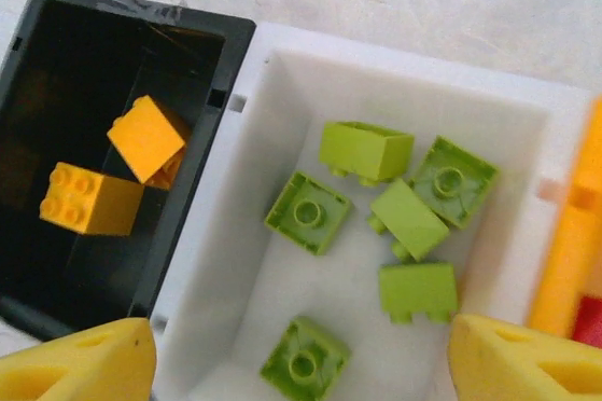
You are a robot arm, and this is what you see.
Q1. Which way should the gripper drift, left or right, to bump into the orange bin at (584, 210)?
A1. right

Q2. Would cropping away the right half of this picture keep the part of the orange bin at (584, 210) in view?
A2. no

